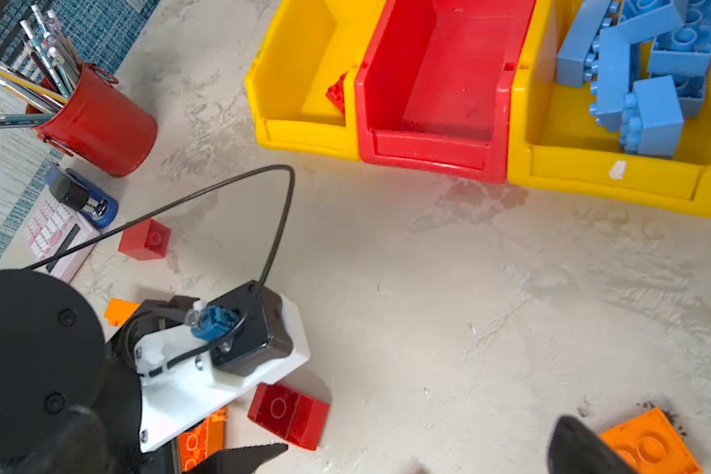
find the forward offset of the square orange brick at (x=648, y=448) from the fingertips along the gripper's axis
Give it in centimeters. Approx. 10.3 cm.
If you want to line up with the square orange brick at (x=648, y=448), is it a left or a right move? Right.
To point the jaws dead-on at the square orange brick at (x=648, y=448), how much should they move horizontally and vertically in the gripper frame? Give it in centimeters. Right 17.8 cm, then down 14.5 cm.
